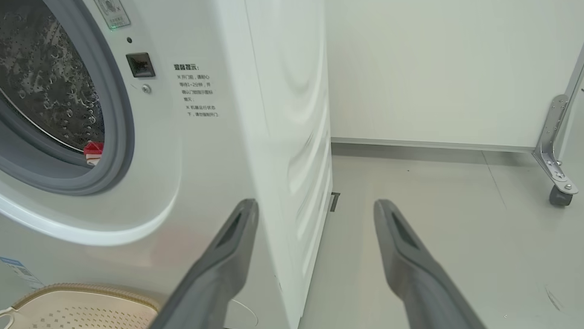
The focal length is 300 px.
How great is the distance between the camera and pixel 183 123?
0.29 meters

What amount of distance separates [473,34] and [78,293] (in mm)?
1002

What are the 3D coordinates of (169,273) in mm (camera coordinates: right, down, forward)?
(-192, 168, 442)

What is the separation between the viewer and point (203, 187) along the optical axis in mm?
328

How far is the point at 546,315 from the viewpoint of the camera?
0.48m

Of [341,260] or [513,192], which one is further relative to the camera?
[513,192]

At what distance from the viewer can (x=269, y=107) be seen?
347 millimetres

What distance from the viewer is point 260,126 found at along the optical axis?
1.045 feet

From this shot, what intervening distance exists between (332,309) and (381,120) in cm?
57.9

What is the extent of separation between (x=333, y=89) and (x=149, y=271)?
2.246ft

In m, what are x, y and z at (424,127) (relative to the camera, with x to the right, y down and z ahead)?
(0.388, -0.111, 0.882)

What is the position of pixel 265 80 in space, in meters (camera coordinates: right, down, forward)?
(-0.030, -0.089, 0.330)

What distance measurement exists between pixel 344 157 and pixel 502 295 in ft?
2.11

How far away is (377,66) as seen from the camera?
2.748 ft

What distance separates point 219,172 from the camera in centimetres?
31.2

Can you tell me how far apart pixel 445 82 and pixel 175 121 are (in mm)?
758

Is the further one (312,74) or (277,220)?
(312,74)

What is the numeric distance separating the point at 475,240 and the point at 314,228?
39.1 centimetres

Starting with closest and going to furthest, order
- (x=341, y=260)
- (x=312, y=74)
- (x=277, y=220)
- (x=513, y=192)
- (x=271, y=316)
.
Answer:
(x=277, y=220), (x=271, y=316), (x=312, y=74), (x=341, y=260), (x=513, y=192)

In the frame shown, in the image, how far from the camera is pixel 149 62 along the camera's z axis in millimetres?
288

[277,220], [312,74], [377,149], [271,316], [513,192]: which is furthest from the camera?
[377,149]

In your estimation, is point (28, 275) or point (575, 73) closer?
point (28, 275)

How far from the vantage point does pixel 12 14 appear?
0.44 m
